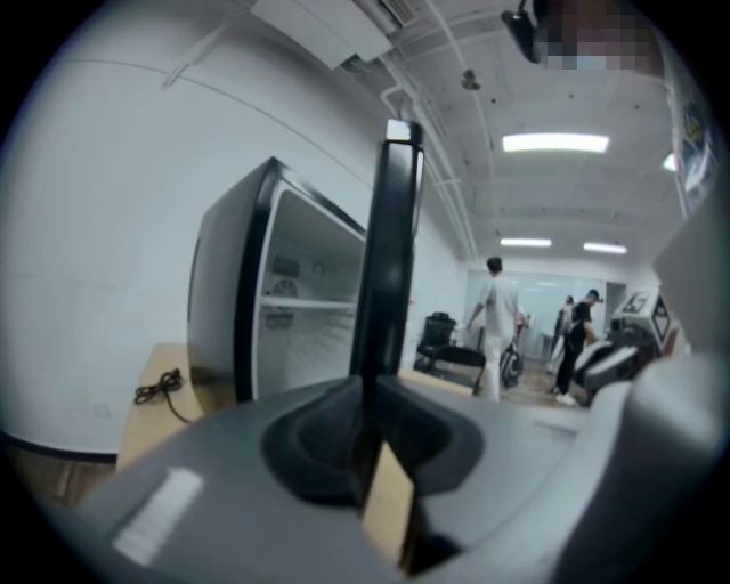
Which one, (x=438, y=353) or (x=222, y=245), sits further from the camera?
(x=438, y=353)

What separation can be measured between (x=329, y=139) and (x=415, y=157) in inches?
60.07

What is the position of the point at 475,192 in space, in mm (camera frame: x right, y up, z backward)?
(2425, 2234, -3145)

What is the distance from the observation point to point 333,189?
1201mm

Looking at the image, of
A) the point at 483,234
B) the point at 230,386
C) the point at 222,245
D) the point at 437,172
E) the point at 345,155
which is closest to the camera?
the point at 230,386

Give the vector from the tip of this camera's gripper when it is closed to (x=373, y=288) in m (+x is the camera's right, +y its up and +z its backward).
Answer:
(-0.003, 0.056, -0.002)

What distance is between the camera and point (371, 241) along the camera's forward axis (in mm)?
112

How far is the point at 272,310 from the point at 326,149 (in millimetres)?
1348

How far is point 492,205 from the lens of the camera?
10.995 ft

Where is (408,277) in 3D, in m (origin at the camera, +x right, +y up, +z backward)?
(0.029, 0.010, -0.115)

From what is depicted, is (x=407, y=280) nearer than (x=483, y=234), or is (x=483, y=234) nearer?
(x=407, y=280)

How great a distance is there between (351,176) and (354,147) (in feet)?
1.064

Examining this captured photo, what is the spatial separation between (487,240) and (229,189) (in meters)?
5.965

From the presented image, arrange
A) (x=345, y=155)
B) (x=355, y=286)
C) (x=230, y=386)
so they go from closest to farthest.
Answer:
(x=230, y=386) → (x=355, y=286) → (x=345, y=155)

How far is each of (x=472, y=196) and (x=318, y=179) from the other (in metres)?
3.736

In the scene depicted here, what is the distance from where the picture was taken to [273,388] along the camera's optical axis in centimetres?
41.1

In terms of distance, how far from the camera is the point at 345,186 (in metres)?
1.285

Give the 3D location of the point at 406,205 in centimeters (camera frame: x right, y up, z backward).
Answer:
(2.9, 6.2, -11.3)

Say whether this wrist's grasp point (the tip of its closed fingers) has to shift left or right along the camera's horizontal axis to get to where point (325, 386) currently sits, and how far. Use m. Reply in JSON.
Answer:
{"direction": "left", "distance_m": 0.031}

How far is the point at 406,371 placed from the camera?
30.66 inches

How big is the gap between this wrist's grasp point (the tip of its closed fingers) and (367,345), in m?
0.020

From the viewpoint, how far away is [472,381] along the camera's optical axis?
4.607ft

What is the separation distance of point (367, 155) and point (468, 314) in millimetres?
4737

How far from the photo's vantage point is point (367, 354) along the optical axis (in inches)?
4.34

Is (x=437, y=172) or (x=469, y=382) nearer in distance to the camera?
(x=469, y=382)

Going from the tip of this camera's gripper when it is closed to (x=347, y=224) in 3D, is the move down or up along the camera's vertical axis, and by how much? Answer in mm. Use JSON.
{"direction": "up", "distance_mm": 183}

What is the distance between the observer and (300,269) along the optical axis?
489mm
